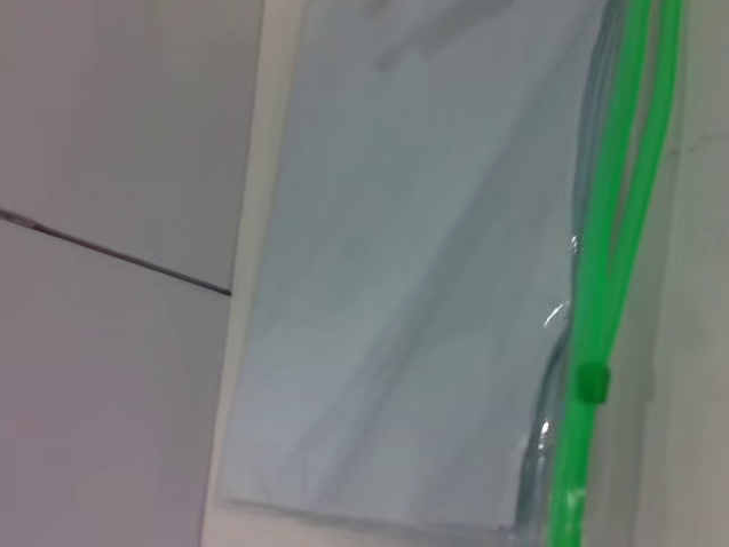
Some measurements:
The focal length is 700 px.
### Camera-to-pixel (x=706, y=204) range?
~247 mm

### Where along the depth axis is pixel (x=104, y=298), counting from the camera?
~364 mm

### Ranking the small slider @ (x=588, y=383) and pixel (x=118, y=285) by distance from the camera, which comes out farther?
pixel (x=118, y=285)

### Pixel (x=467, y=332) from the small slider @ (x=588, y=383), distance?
~62 mm

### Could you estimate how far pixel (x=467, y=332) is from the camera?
~299 mm

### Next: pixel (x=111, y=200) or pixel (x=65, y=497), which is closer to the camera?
pixel (x=65, y=497)

